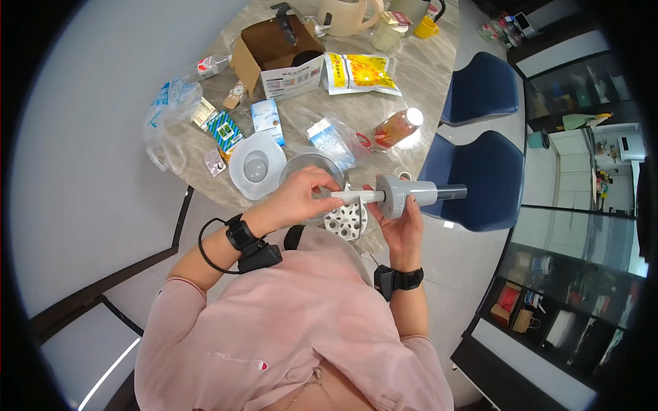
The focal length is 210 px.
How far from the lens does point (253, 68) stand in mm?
372

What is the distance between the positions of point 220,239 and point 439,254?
166.4 centimetres

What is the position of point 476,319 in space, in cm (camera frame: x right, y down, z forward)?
(148.6, 110.8, 156.9)

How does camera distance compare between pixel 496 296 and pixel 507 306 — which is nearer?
pixel 507 306

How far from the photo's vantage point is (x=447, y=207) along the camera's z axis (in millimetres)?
948

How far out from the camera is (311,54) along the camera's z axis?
1.269ft

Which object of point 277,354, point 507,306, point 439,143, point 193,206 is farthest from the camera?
point 507,306

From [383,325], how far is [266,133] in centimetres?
50.5

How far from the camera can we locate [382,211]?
37.1 centimetres

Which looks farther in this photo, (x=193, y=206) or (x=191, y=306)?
(x=193, y=206)

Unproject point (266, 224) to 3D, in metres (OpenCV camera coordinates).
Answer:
(-0.091, 0.018, 0.283)

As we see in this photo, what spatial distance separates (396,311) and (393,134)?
1.323 feet

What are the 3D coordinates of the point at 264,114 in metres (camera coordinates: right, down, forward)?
(-0.182, -0.261, 0.506)

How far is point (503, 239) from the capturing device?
1596 mm

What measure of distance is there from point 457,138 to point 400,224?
1565 mm

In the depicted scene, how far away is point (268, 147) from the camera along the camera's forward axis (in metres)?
0.510

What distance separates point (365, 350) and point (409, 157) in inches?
22.25

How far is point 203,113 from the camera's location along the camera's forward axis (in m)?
0.490

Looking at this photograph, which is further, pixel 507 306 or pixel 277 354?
pixel 507 306

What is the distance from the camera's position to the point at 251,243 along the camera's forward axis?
294 mm

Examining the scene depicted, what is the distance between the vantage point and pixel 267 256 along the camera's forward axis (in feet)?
0.976

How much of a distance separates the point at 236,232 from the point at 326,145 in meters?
0.354

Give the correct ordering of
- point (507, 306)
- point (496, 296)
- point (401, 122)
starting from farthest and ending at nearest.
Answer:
point (496, 296), point (507, 306), point (401, 122)
